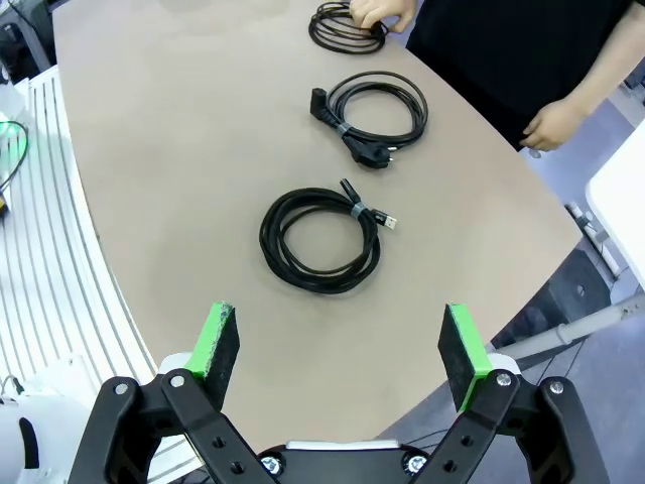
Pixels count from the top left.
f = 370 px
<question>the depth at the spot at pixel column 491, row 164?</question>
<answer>50.3 centimeters</answer>
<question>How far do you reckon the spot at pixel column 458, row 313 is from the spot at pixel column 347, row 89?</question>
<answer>49.4 centimeters</answer>
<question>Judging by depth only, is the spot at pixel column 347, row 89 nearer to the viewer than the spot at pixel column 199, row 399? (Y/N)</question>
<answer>N</answer>
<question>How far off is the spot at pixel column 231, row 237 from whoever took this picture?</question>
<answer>41.7 centimeters</answer>
